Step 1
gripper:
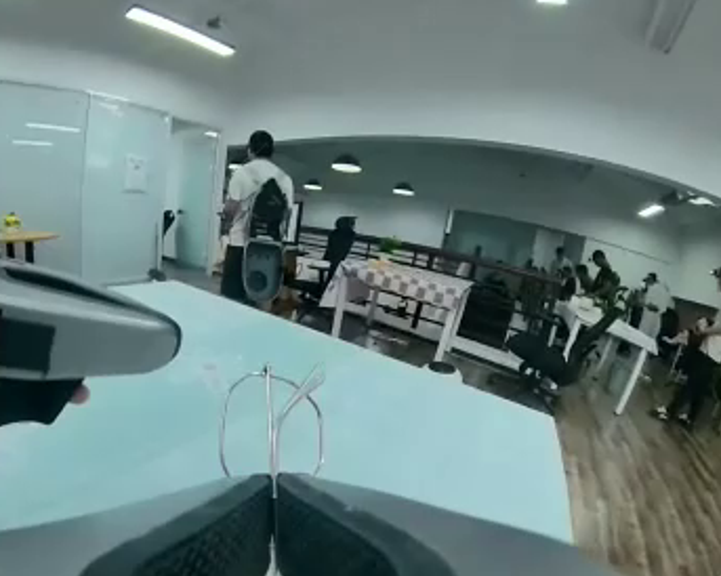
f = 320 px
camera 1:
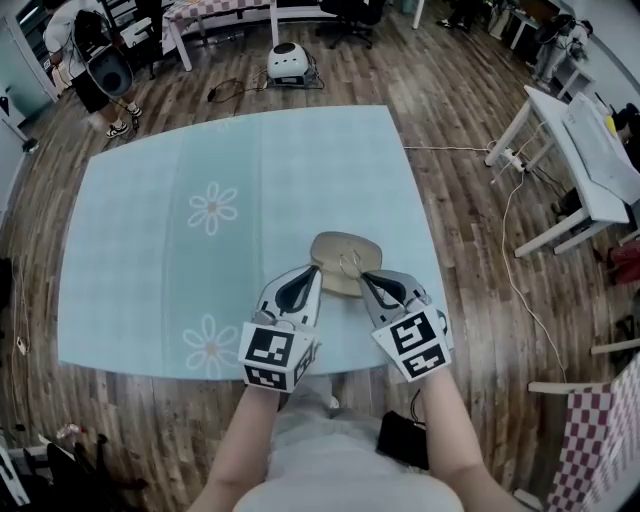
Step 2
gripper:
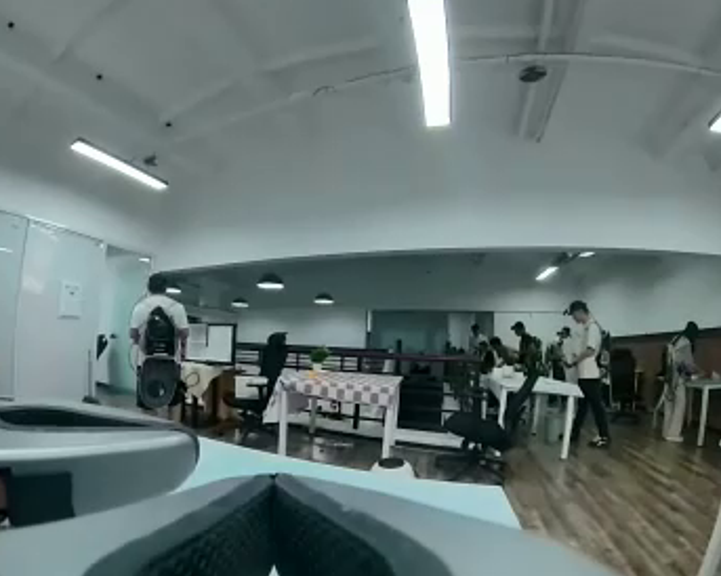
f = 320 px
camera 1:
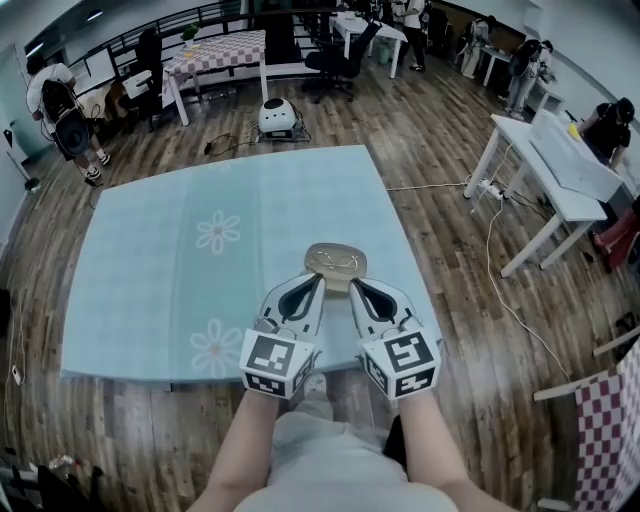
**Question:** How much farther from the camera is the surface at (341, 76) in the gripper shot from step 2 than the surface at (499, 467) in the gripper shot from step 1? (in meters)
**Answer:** 2.48 m.

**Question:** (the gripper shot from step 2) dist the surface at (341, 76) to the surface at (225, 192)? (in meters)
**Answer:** 2.27 m.

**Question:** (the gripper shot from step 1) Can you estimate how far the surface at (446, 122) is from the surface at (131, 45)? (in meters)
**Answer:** 3.70 m.

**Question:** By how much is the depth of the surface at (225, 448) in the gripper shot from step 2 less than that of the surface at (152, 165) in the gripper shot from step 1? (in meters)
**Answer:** 2.60 m.

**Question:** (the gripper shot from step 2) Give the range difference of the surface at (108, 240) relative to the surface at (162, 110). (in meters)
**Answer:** 0.46 m.

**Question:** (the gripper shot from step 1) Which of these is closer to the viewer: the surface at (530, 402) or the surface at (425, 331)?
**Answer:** The surface at (530, 402).

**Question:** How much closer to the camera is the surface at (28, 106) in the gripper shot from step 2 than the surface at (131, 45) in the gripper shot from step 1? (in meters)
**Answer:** 0.68 m.

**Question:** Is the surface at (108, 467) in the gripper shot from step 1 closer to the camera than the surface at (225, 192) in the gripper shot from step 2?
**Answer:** Yes.

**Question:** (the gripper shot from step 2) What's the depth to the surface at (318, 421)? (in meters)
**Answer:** 3.55 m.

